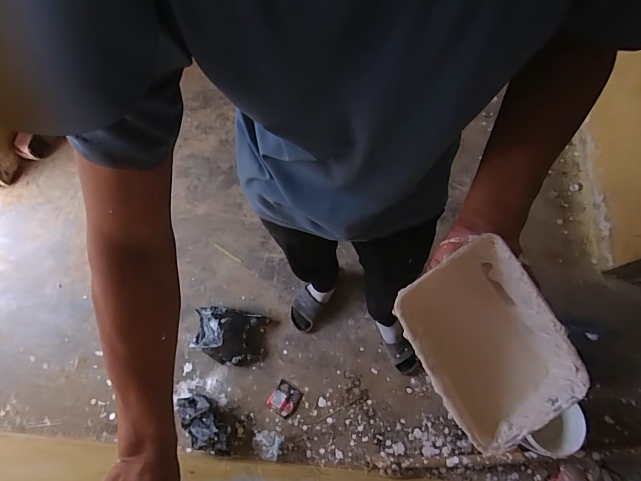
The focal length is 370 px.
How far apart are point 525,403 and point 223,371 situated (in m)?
1.045

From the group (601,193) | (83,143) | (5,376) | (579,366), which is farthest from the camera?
(601,193)

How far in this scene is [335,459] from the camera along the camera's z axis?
1127 mm

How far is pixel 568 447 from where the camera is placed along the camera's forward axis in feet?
3.316

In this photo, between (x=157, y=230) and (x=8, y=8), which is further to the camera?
(x=8, y=8)

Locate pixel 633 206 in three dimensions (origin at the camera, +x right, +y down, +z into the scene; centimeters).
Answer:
(100.8, -11.0, 118.0)

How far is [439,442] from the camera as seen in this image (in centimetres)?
114.8

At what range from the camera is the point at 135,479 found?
0.374 meters

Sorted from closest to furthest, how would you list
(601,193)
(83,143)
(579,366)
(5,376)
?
(83,143)
(579,366)
(5,376)
(601,193)

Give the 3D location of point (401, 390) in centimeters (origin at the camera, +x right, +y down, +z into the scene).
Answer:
(26.6, 49.1, 120.5)

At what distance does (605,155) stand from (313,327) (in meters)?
1.170

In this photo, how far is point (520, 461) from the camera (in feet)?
3.680

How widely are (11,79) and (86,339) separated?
38.59 inches

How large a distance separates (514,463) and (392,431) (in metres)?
0.374

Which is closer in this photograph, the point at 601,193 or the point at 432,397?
the point at 432,397

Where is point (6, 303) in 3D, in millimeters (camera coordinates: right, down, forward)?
(-1079, 215, 1258)

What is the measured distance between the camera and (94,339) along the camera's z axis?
124.9 centimetres

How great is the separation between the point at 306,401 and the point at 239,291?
1.431ft

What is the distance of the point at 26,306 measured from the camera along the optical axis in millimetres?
1261

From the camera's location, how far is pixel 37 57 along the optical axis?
1.378m

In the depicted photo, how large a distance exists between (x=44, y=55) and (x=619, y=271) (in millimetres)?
2254

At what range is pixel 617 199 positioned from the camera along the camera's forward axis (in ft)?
4.084

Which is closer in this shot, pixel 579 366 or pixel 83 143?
pixel 83 143
